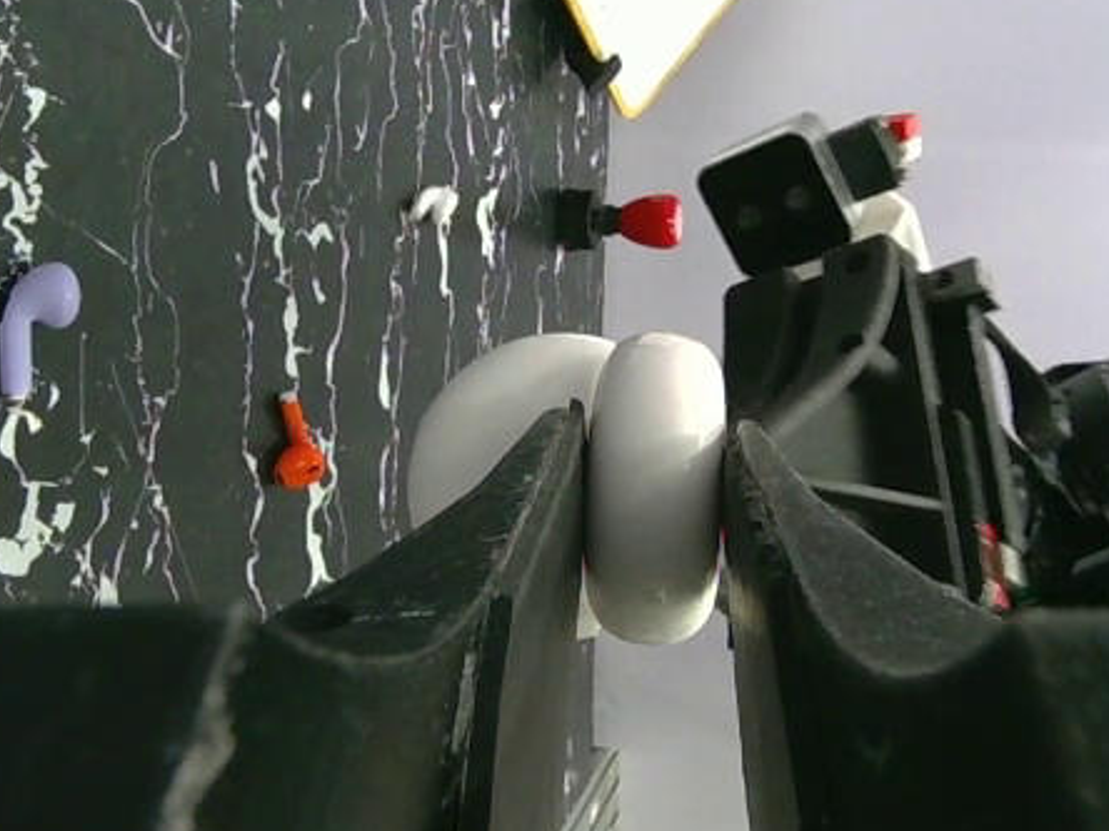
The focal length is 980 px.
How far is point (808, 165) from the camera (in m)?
0.291
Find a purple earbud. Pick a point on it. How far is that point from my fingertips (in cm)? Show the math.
Where the fingertips would meet: pixel (651, 435), depth ≈ 14.9 cm
Purple earbud: pixel (46, 293), depth ≈ 22.6 cm
Forward = object depth - fingertip depth = 22.6 - 14.9 = 7.7 cm
Right of the fingertips ≈ -14.2 cm
Down from the fingertips ≈ -2.3 cm
Total distance = √(forward² + right² + down²) = √(7.7² + (-14.2)² + (-2.3)²) = 16.3 cm
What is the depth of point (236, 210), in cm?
30.8
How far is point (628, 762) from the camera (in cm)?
81.2
